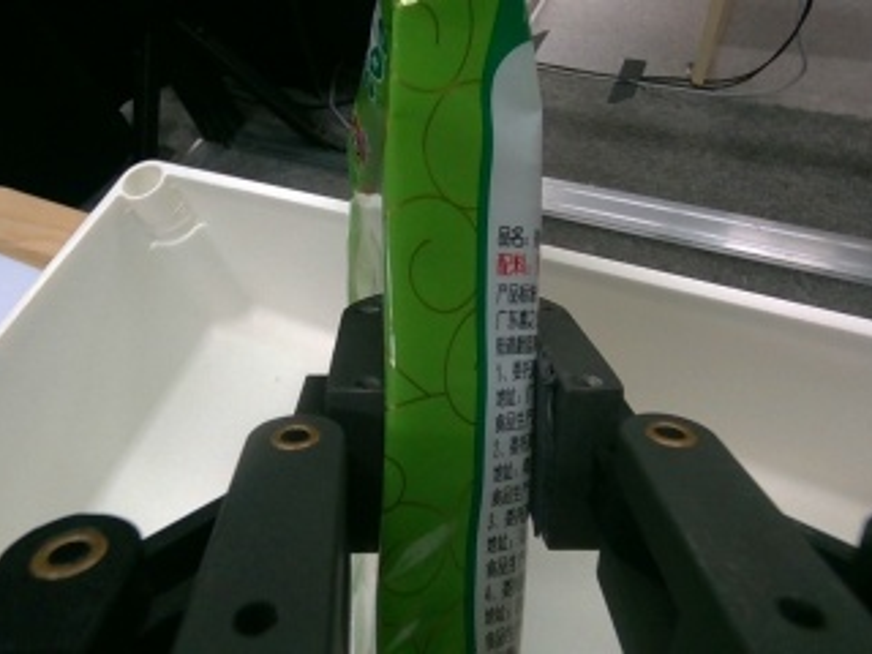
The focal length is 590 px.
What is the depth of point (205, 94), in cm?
136.1
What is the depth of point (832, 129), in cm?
116.3
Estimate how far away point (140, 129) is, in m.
1.316
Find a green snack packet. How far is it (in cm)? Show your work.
Position in the image: (448, 121)
Opposite edges: (385, 325), (535, 325)
Apparent span = 535 - 385 = 150 px
Actual span: about 2.0 cm
Distance = focal length * actual span / apparent span = 590 * 2.0 / 150 = 7.9 cm
